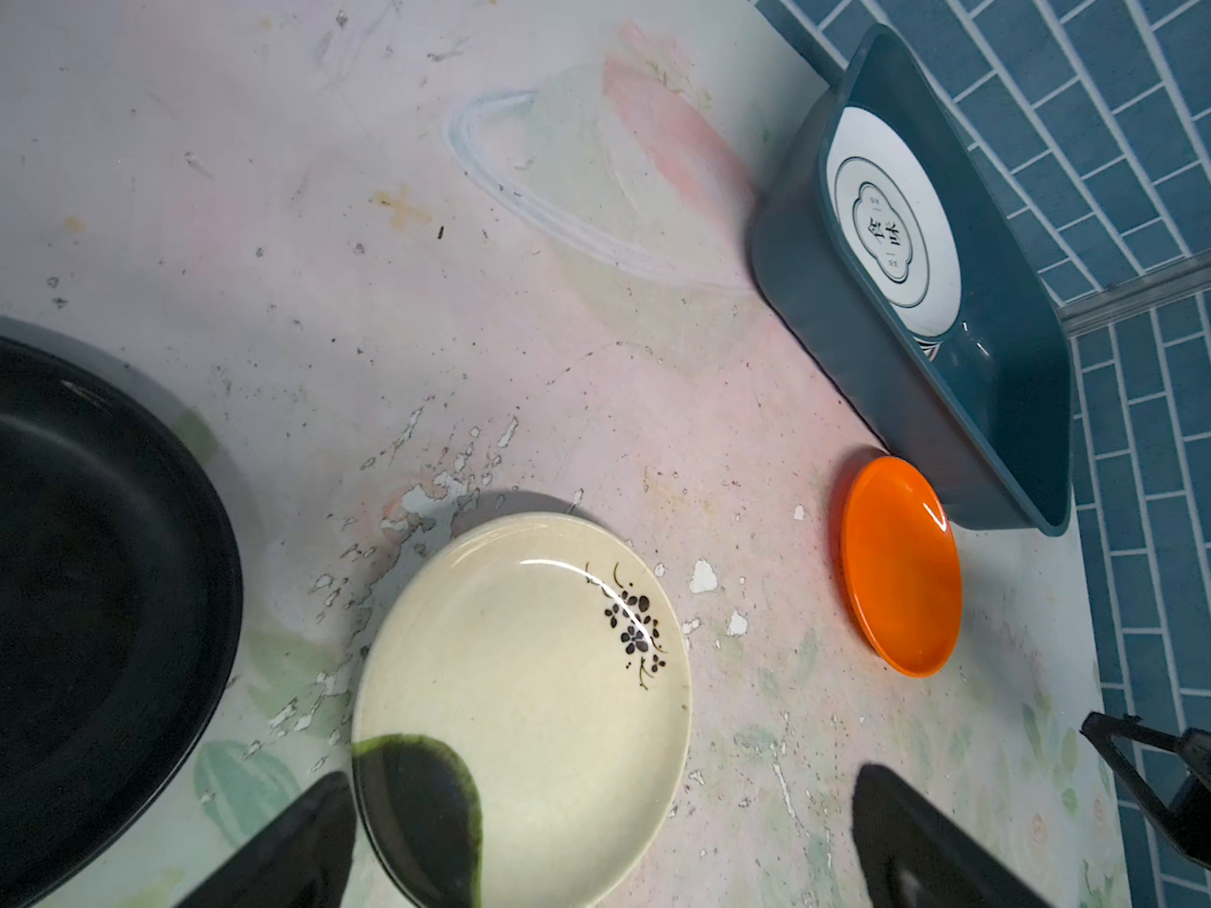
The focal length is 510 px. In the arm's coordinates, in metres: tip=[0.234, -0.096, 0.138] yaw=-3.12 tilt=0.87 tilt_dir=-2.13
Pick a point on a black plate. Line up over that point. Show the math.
Black plate: at (69, 581)
Spot straight below the gripper: (417, 706)
Gap right in the picture ≈ -0.104 m
Gap up in the picture ≈ 0.041 m
Picture right, in the arm's axes = (cos(yaw), sin(yaw)) = (cos(-3.12), sin(-3.12)) = (-1.000, -0.022)
Picture up, in the arm's axes = (-sin(yaw), cos(yaw)) = (0.022, -1.000)
Move = gap right * picture right + gap up * picture up = -0.104 * (-1.000, -0.022) + 0.041 * (0.022, -1.000) = (0.105, -0.039) m
New position = tip + move = (0.234, -0.096) + (0.105, -0.039) = (0.339, -0.135) m
Length of the move = sqrt(0.105^2 + (-0.039)^2) = 0.112 m
Lined up before moving (within 0.02 m)? 0.112 >= 0.02, so no
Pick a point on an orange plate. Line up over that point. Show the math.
Orange plate: at (896, 537)
Spot straight below the gripper: (417, 706)
Gap right in the picture ≈ 0.353 m
Gap up in the picture ≈ 0.086 m
Picture right, in the arm's axes = (cos(yaw), sin(yaw)) = (cos(-3.12), sin(-3.12)) = (-1.000, -0.022)
Picture up, in the arm's axes = (-sin(yaw), cos(yaw)) = (0.022, -1.000)
Move = gap right * picture right + gap up * picture up = 0.353 * (-1.000, -0.022) + 0.086 * (0.022, -1.000) = (-0.351, -0.094) m
New position = tip + move = (0.234, -0.096) + (-0.351, -0.094) = (-0.117, -0.190) m
Length of the move = sqrt((-0.351)^2 + (-0.094)^2) = 0.363 m
Lined up before moving (within 0.02 m)? 0.363 >= 0.02, so no
